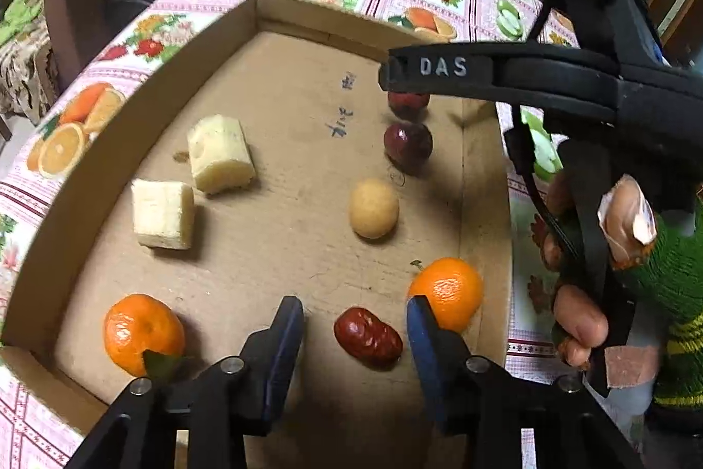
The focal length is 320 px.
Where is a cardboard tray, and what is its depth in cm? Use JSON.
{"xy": [354, 456], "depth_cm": 11.1}
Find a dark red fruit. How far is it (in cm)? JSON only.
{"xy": [409, 106], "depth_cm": 20.5}
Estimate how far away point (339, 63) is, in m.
0.231
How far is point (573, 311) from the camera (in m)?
0.104
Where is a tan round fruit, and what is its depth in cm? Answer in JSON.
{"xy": [374, 202], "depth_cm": 14.7}
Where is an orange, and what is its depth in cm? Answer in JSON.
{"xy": [451, 283], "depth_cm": 12.6}
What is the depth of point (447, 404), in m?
0.069
